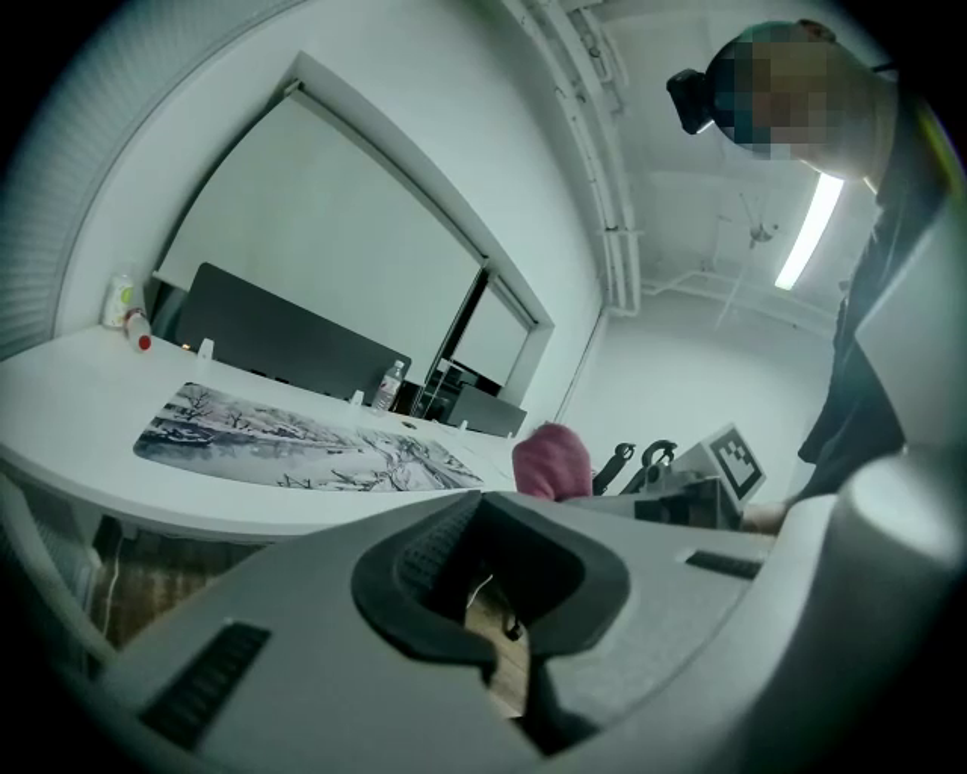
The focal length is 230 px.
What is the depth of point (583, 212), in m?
1.768
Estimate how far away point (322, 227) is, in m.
0.666
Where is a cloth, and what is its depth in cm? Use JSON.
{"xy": [552, 458], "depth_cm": 17.0}
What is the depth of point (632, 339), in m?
2.682
